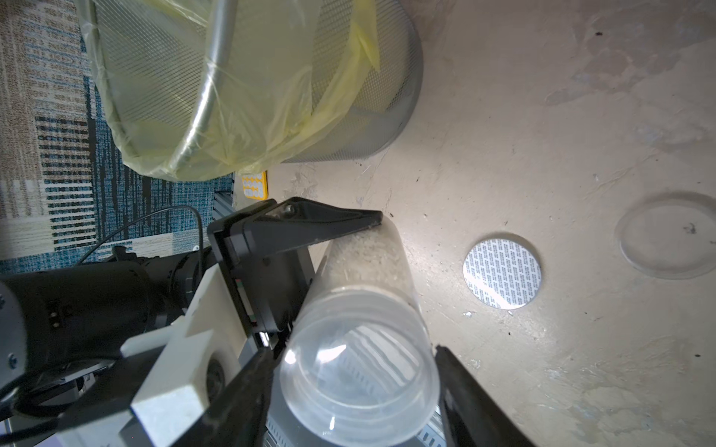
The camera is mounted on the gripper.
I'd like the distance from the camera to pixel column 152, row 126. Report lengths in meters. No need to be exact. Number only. 0.26
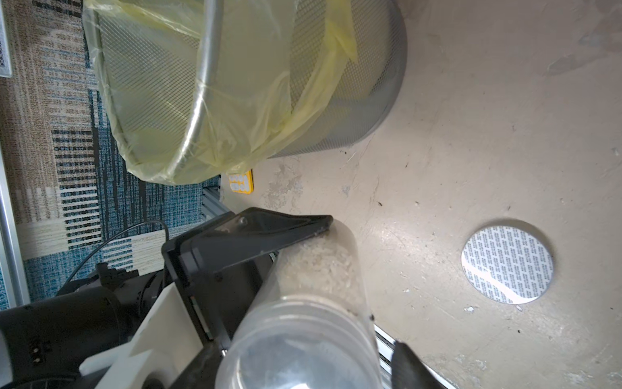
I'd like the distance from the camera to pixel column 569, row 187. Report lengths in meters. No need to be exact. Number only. 0.27
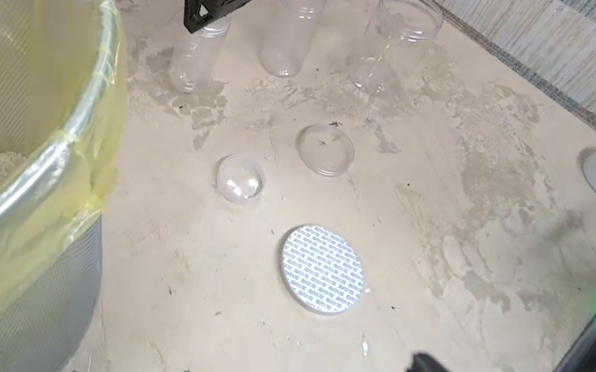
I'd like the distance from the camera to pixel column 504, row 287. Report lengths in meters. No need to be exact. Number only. 0.52
